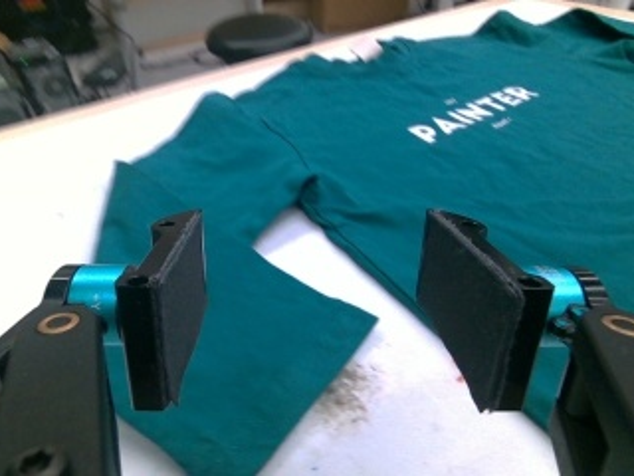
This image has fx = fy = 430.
Is the point at (430, 443) at less than 12 in from the camera? Answer: yes
Estimate the true distance between the sleeve cuff at (252, 348) and the small brownish stain at (351, 395). Answer in inches. Tell me briefly. Answer: Straight line: 1.9 in.
Need depth of the small brownish stain at (351, 395) from the camera. Answer in inches. Tell me briefly. Answer: Approximately 7.2 in.
Is the camera more than 20 in away from the sleeve cuff at (252, 348)? Answer: no
Give me the range from the camera to the point at (129, 286). Answer in inches. Answer in a sentence. Answer: It's about 2.9 in away.
What distance is the point at (258, 359) from the camera at? Answer in inches. Tell me briefly. Answer: Depth: 7.5 in.
